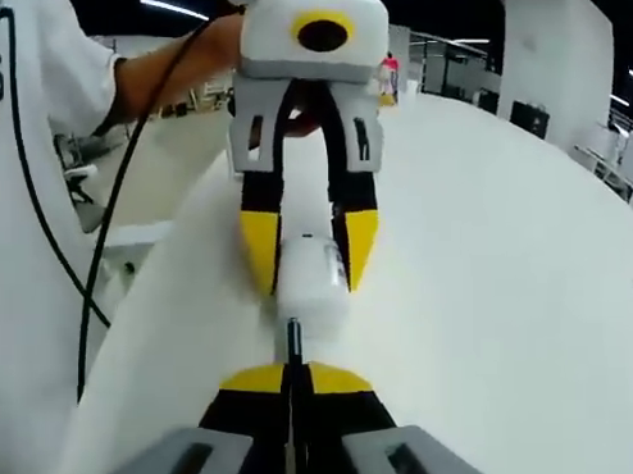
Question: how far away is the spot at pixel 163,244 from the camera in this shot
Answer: roughly 20.1 centimeters

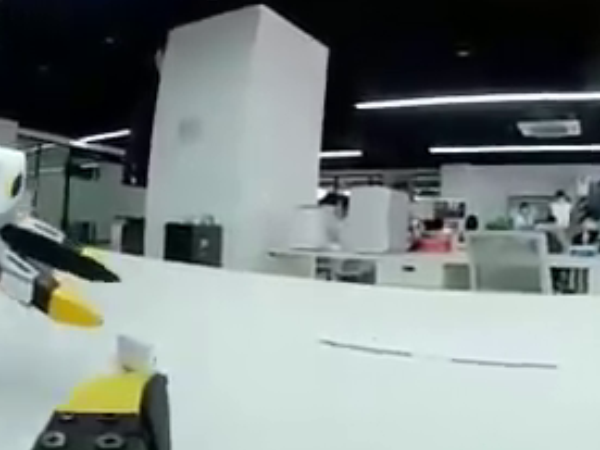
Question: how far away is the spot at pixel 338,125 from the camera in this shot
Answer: roughly 539.3 centimeters

